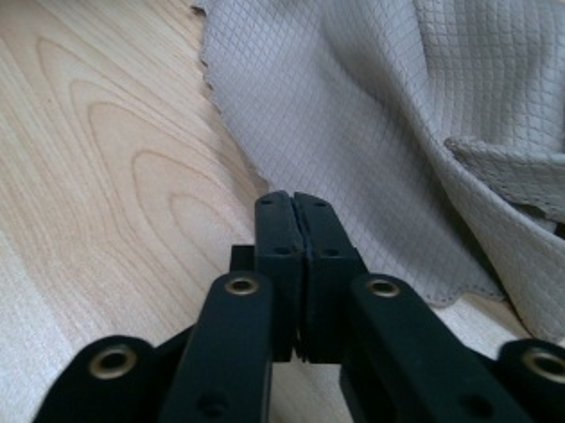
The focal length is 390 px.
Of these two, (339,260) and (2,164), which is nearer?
(339,260)

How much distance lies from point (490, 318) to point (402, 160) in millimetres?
48

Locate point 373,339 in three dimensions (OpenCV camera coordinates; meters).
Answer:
(0.015, 0.021, 0.063)

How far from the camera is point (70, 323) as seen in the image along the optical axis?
0.10 m

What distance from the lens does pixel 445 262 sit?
0.10 meters

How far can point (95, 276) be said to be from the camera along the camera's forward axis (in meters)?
0.11

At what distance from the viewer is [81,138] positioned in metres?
0.13

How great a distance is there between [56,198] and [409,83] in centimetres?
11.5

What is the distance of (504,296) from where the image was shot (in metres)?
0.10

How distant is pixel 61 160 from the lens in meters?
0.12

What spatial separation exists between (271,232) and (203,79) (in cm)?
8.7

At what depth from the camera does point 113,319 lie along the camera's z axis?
0.10 metres

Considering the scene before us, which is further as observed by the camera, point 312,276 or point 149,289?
point 149,289

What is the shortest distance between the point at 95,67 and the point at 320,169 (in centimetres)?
9.9

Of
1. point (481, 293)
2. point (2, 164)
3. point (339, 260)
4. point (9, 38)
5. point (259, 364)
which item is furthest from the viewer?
point (9, 38)

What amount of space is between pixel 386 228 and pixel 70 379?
8.2 centimetres

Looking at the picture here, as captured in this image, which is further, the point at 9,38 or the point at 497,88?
the point at 9,38

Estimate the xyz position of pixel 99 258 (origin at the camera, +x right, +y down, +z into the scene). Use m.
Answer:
(-0.053, 0.014, 0.110)

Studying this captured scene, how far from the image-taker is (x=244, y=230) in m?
0.12

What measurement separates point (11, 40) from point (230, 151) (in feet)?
0.35

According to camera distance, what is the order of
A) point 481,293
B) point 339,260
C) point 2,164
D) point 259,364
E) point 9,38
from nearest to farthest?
point 259,364, point 339,260, point 481,293, point 2,164, point 9,38

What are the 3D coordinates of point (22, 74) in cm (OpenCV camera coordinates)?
(-10.0, -5.3, 14.2)

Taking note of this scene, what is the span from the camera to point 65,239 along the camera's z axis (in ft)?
0.37
